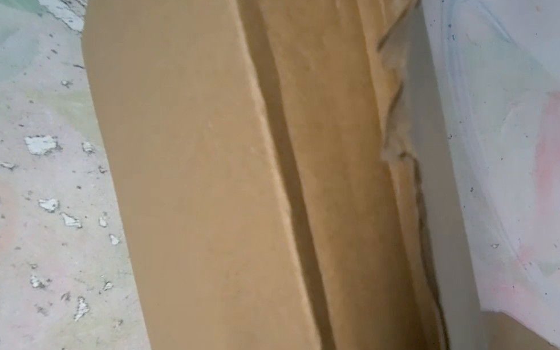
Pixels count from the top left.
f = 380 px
What's the z-distance of pixel <43, 144> from the camera? [cm] Leave out the unit.
23.4
What is the distance between the camera and pixel <253, 35>? [cm] Leave out the unit.
8.3
So how far away from us is pixel <125, 268> in this picture? [cm] Leave out the unit.
22.7
How far is pixel <308, 263> from where the picture was taken? [cm] Leave out the unit.
7.6
